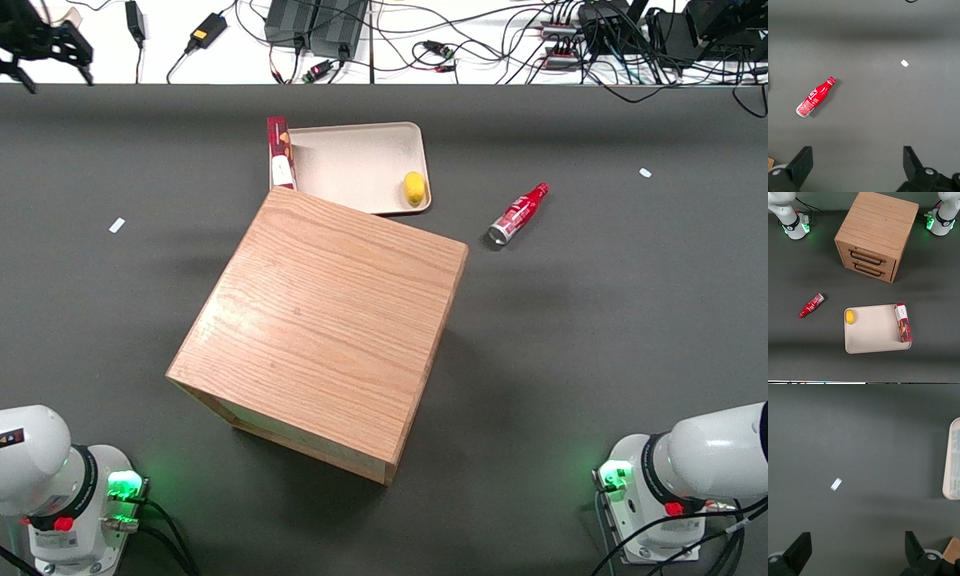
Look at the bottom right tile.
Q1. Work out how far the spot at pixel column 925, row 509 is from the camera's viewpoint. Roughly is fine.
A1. Around 55 cm.

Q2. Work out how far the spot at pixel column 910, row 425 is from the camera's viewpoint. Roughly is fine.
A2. Around 51 cm.

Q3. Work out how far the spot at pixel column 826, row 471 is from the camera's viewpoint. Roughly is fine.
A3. Around 53 cm.

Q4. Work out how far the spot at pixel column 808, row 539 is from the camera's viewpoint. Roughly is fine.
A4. Around 14 cm.

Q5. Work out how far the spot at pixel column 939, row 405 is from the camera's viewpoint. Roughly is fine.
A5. Around 50 cm.

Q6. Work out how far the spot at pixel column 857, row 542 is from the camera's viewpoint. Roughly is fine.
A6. Around 56 cm.

